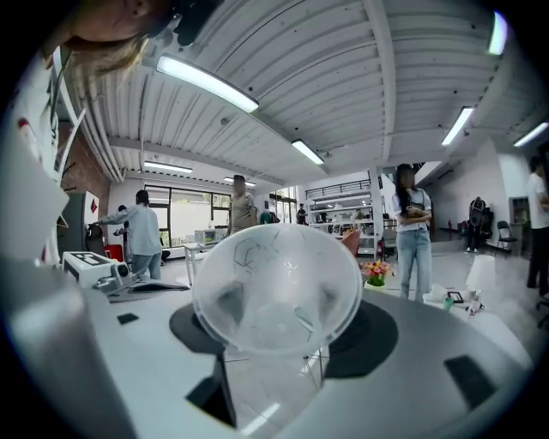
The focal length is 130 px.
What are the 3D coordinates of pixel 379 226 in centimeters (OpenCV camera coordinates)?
(272.9, 22.9, 303.3)

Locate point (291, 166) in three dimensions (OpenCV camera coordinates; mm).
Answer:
(376, -1679, 4030)

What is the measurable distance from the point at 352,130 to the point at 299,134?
1.130 m

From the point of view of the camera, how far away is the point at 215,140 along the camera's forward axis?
2354 mm

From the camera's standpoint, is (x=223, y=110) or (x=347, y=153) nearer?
(x=223, y=110)

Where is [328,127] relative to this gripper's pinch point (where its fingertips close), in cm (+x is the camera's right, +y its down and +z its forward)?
(95.9, -184.7, 205.1)

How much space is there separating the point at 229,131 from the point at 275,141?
101.1 cm

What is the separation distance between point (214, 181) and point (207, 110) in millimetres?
3633

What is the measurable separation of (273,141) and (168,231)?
4.617m

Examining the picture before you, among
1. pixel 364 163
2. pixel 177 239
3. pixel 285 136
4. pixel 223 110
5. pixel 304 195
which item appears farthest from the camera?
pixel 304 195

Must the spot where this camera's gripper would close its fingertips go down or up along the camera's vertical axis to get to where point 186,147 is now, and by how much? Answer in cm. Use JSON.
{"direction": "up", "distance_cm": 168.5}

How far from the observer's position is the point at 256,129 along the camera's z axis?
2185 mm

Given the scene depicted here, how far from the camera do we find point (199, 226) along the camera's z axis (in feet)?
15.560

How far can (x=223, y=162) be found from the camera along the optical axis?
10.927 ft

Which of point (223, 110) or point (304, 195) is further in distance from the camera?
point (304, 195)

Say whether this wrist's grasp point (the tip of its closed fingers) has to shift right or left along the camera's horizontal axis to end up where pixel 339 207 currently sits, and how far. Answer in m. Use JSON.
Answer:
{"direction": "right", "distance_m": 1.794}

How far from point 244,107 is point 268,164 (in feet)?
8.117

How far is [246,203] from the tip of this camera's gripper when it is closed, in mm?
1919

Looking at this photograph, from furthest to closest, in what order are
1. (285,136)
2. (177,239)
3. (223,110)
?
(177,239) > (285,136) > (223,110)

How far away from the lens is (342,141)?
259.6cm

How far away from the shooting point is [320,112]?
1794mm

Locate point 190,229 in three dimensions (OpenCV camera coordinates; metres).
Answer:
(-3.462, 0.428, 4.475)

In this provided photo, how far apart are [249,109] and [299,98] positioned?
0.819 meters

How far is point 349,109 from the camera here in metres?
1.634

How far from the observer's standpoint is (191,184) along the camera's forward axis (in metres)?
4.369

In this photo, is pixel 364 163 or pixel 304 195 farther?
pixel 304 195

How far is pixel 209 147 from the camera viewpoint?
2.582m
